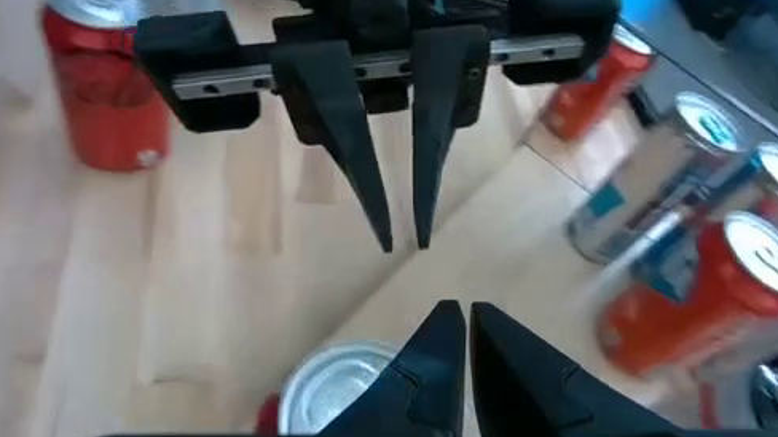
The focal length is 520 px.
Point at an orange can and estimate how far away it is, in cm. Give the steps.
Location: (581, 102)
Edges: (554, 132), (639, 40)
Span in the image = √((639 - 554)² + (132 - 40)²) = 125 px
Physical span ≈ 12.4 cm
Depth = focal length × physical span / span in the image = 520 × 12.4 / 125 = 51.6 cm
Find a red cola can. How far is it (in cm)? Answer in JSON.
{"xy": [113, 106], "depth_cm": 31.8}
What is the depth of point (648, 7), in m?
3.192
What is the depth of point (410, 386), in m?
0.069
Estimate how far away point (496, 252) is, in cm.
39.0
